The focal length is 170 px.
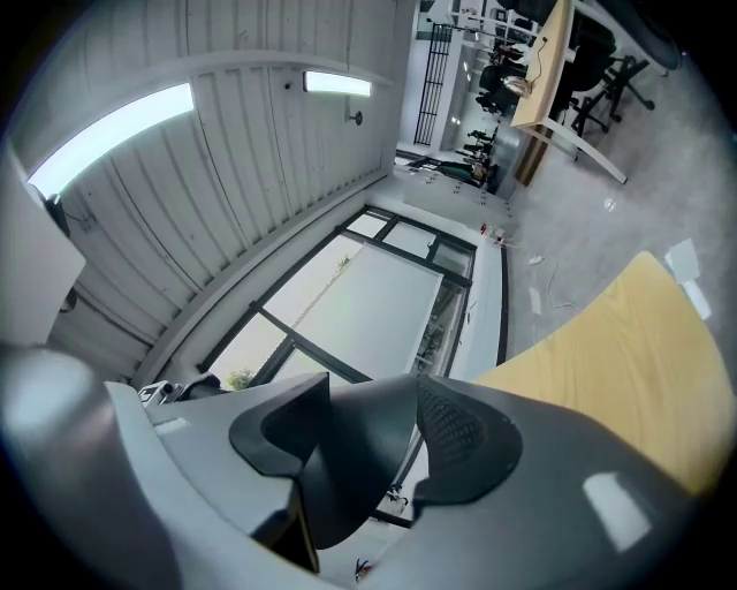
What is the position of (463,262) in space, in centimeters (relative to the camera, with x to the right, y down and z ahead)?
(151.6, -45.9, 265.3)

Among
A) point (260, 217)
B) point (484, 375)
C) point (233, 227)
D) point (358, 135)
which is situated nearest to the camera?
point (484, 375)

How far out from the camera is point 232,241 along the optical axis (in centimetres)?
152.8

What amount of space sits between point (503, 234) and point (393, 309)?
203.4 cm

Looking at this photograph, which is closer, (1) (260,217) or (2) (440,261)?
(1) (260,217)

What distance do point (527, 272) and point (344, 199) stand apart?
2.792 m

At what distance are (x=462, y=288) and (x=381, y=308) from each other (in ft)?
3.910

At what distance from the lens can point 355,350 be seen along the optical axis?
165.7cm

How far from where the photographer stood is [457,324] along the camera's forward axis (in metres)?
1.856

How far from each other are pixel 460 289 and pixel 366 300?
1309mm

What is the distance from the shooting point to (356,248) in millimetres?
2572

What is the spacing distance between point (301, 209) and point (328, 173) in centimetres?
73.3

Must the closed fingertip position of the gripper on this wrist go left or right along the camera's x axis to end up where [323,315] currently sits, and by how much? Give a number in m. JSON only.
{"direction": "left", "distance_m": 0.524}

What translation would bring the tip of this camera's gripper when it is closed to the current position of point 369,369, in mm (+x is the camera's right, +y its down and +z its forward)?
(-15, 699, 1458)

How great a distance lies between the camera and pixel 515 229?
205.8cm

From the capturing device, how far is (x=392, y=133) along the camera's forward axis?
2.886 m

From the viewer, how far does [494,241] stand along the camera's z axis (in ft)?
7.331

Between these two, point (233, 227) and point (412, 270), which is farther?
point (412, 270)

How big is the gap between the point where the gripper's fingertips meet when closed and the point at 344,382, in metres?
1.583

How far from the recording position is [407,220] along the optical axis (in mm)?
2925

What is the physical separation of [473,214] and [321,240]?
2.331 meters

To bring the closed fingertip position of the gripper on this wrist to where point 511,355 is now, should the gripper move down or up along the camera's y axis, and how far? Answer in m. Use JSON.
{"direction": "down", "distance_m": 0.536}

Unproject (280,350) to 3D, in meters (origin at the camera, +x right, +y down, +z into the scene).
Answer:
(-0.883, 0.591, 1.528)

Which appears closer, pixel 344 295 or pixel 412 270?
pixel 344 295

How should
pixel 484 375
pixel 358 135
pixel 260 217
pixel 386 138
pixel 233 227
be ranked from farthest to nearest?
pixel 386 138 → pixel 358 135 → pixel 260 217 → pixel 233 227 → pixel 484 375

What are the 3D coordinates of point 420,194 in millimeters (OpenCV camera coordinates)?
(783, -1518, 2499)

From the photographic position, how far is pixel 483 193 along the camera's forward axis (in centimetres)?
249.2
